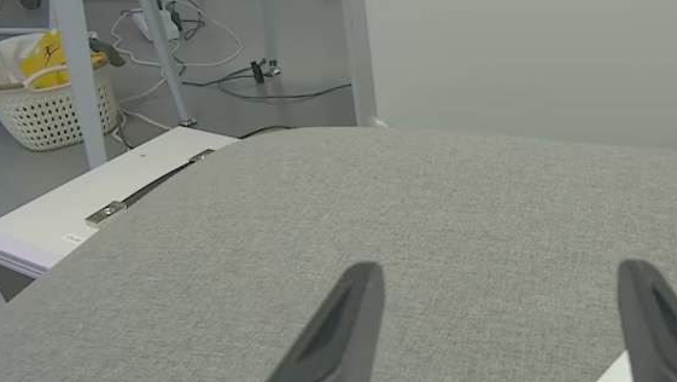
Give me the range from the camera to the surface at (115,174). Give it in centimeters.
88.6 cm

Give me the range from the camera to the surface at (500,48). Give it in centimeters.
64.3 cm

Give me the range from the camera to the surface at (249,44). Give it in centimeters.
194.9 cm

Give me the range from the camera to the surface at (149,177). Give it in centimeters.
86.1 cm

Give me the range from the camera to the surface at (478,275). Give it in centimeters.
28.2 cm

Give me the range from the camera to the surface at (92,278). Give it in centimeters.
35.2 cm

